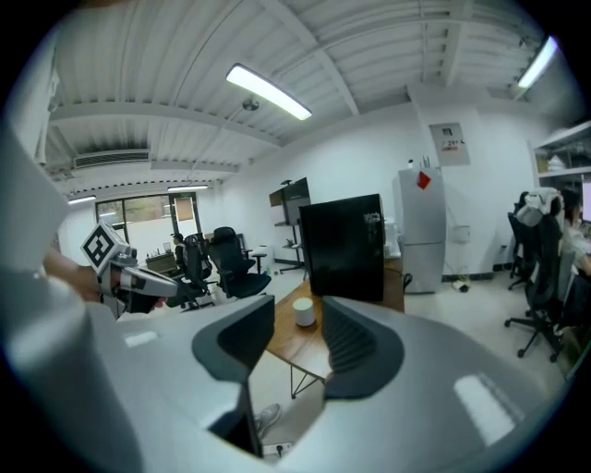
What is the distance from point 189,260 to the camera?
1.652 metres

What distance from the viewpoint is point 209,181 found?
4.858 meters

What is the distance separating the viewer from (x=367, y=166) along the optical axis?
1907mm

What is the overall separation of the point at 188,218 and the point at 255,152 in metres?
3.799

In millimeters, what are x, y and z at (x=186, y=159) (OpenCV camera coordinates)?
(-2687, -1810, 2618)

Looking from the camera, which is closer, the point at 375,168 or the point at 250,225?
the point at 375,168

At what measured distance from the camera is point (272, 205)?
292.7 cm

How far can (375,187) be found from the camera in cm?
190.1

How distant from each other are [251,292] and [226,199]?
175.13 inches

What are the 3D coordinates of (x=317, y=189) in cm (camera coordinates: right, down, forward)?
(37.5, -82.6, 253.7)

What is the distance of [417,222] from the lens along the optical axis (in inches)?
49.21

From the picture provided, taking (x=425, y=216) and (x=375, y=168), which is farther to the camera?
(x=375, y=168)

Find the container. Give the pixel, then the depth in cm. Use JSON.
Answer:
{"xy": [304, 313], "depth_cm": 49.4}

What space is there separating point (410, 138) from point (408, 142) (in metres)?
0.078

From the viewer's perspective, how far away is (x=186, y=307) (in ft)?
5.629

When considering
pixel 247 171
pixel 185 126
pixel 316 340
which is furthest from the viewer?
pixel 247 171

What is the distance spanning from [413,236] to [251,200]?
3783mm

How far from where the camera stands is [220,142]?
7.882 ft
